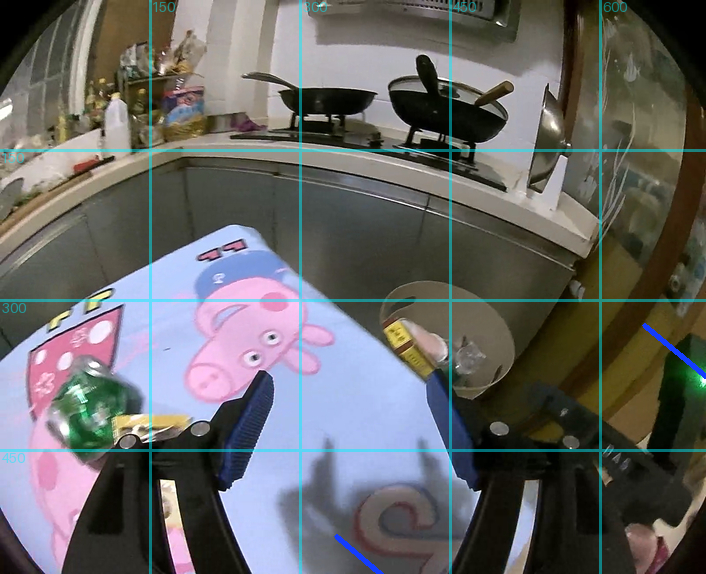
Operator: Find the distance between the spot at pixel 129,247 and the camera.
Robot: 60.2 cm
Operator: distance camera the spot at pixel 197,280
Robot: 32.8 cm
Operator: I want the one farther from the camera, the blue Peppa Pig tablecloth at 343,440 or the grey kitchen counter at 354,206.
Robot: the grey kitchen counter
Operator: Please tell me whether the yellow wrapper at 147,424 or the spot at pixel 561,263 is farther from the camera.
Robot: the spot at pixel 561,263
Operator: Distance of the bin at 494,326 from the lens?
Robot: 40.1 cm
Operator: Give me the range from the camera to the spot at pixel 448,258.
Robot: 55.4 cm
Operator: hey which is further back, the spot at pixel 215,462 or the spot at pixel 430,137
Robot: the spot at pixel 430,137
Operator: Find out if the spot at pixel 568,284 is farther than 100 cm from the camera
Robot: no
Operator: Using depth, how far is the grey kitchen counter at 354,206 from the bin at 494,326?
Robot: 38.3 cm
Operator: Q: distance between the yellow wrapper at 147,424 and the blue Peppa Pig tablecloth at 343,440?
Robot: 17.1 cm
